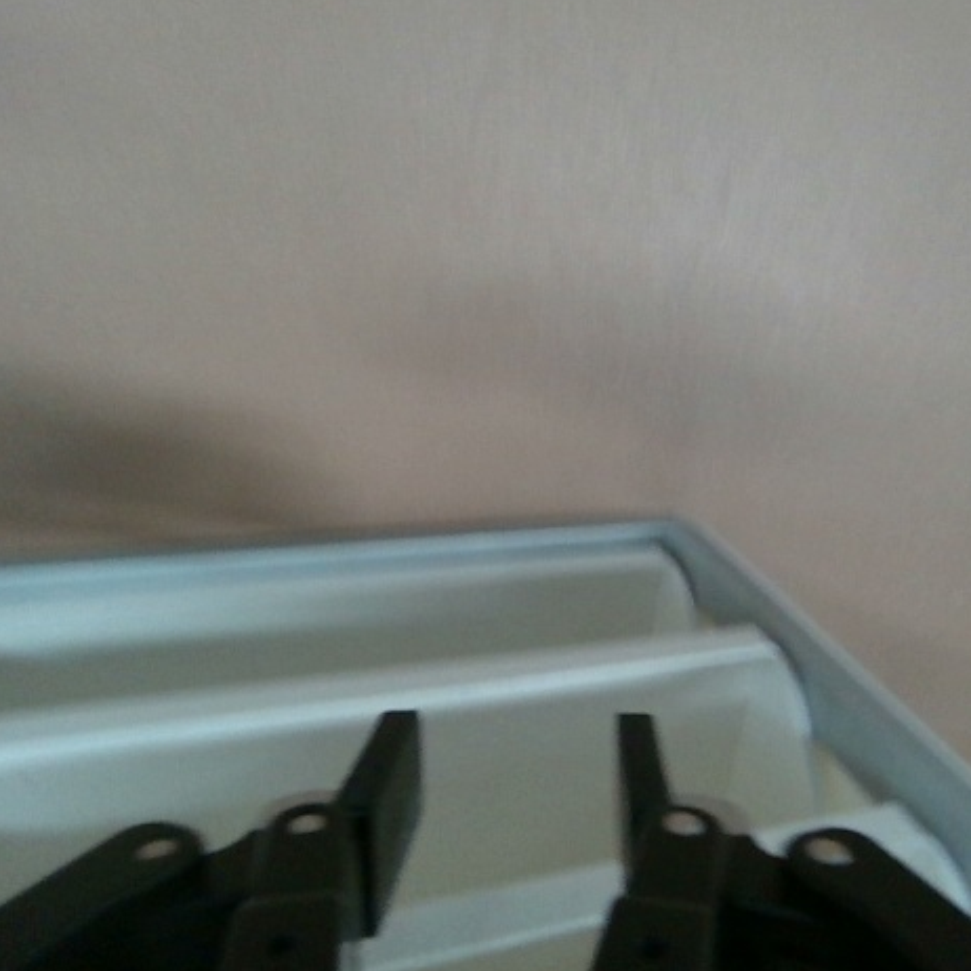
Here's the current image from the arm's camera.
What advance is still needed to bring the fingertips level with the white drawer lip at [415, 692]?
(A) 0.9 inches
(B) 0.2 inches
(C) 1.7 inches
(D) 0.5 inches
C
Is the gripper's aim off the white drawer lip at [415, 692] by no more than 2 inches?
(A) No
(B) Yes
B
